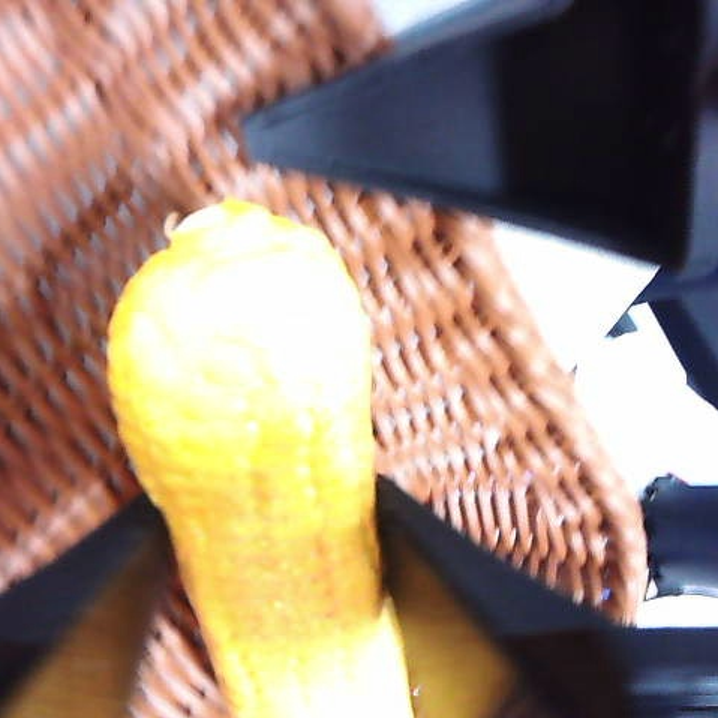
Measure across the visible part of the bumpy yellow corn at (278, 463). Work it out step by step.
Real size: about 4.8 cm
Edge pixels: (140, 479), (372, 453)
Size in the image = sqrt((372 - 140)^2 + (479 - 453)^2) = 233 px
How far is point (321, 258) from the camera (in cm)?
13.4
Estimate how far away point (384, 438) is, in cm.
21.7
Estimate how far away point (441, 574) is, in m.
0.117
